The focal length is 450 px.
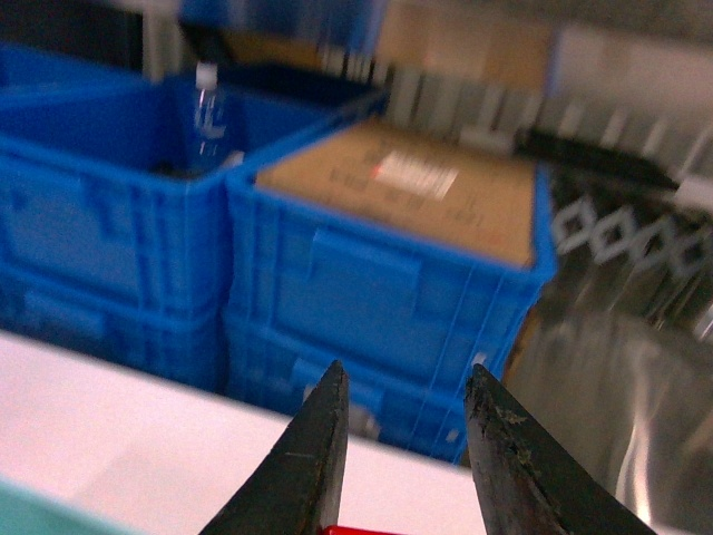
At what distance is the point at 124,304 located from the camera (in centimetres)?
48.9

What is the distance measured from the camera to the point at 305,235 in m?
0.426

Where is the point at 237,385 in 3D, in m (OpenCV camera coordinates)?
(-0.157, 0.133, 0.559)

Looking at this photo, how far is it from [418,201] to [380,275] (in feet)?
0.471

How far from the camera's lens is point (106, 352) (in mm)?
528

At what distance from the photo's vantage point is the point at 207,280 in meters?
0.481

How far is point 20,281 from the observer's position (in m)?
0.514

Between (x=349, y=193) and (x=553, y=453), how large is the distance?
1.437ft

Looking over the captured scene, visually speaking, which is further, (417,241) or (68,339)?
(68,339)

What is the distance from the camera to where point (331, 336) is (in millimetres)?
477

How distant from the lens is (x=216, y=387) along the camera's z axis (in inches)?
22.83

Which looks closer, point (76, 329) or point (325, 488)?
point (325, 488)

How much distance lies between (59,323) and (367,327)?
35.5cm

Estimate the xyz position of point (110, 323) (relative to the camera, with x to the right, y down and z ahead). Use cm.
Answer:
(-28.6, 5.1, 50.4)

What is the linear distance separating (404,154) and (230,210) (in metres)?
0.303

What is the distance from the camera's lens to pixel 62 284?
50.0 cm

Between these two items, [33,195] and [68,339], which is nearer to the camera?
[33,195]
